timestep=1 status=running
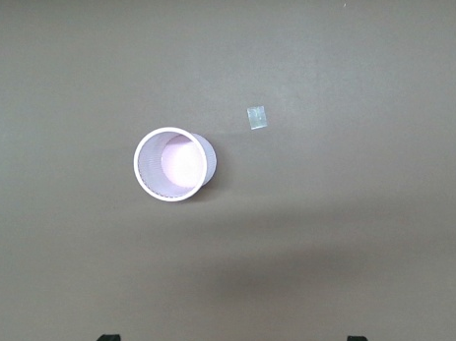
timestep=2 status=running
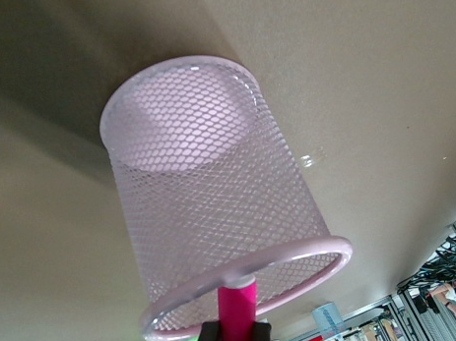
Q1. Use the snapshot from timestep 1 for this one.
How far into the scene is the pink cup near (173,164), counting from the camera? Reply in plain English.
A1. The scene depth at the pink cup near (173,164) is 57 cm.

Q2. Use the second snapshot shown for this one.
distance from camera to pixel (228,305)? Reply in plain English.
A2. The estimated depth of pixel (228,305) from the camera is 14 cm.

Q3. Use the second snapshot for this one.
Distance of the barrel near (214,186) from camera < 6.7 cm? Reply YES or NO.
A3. NO

